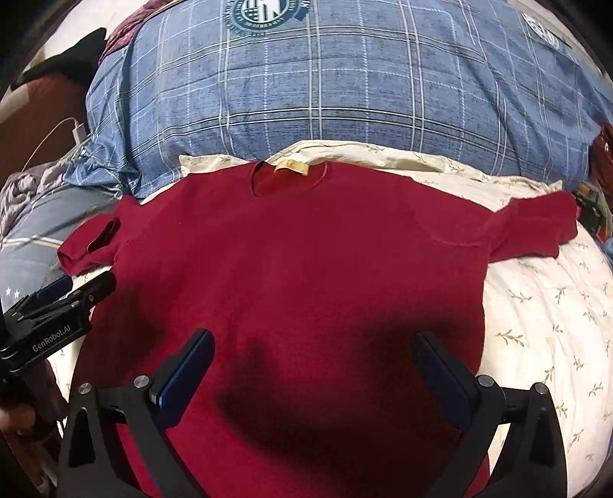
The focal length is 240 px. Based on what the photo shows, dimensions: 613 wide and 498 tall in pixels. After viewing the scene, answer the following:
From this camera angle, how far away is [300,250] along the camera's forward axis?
0.615 ft

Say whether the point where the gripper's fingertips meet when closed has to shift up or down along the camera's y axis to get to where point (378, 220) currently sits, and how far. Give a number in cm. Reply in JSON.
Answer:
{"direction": "up", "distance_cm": 7.3}

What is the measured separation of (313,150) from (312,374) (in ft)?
0.94

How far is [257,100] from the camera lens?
0.29 meters

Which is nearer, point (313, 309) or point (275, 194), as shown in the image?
point (313, 309)

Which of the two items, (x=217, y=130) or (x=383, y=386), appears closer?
(x=383, y=386)

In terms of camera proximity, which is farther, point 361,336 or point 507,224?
point 507,224

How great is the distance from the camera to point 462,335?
11.3cm

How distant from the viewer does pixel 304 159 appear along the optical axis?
309mm

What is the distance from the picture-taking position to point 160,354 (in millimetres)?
132

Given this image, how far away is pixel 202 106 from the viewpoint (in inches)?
11.98

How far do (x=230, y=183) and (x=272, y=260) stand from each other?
0.15 m

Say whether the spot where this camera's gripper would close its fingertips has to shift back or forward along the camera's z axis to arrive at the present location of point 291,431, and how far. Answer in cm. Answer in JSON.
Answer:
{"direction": "back", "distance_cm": 3.2}

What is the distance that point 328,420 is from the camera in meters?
0.10

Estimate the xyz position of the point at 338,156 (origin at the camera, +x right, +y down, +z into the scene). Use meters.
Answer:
(0.040, -0.145, 0.303)

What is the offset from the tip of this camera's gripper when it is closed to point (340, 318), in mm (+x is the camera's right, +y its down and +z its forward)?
(18, -1, 13)

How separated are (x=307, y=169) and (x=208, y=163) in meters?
0.18

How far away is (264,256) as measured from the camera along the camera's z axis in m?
0.19

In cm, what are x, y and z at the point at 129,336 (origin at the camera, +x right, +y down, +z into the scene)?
(-13.7, 5.7, 13.5)

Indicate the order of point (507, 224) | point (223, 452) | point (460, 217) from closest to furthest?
1. point (223, 452)
2. point (507, 224)
3. point (460, 217)

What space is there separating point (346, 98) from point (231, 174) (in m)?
0.20

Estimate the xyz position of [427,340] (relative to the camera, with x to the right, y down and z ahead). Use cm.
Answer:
(5.2, 3.5, 9.1)

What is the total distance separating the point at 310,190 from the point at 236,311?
158mm

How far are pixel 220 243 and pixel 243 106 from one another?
0.25 metres

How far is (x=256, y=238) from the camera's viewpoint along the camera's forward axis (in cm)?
20.3

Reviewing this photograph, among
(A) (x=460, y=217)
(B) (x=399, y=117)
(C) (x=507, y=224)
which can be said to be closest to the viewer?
(C) (x=507, y=224)

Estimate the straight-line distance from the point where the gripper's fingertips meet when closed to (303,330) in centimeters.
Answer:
1.3
